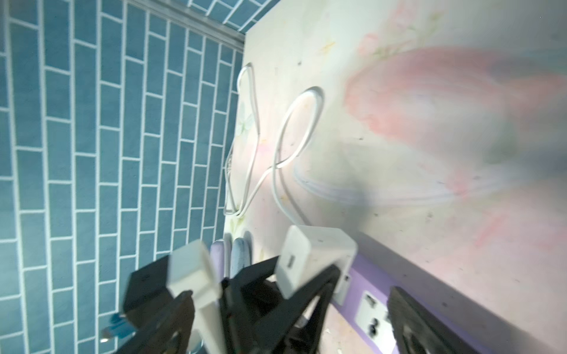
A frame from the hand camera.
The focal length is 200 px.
Scanning the camera image from right to left, does the purple power strip show up later than the gripper?
Answer: no
Splitting the photo down the middle, which half would be safe to throw away if the purple power strip is needed, right or left?
Answer: left
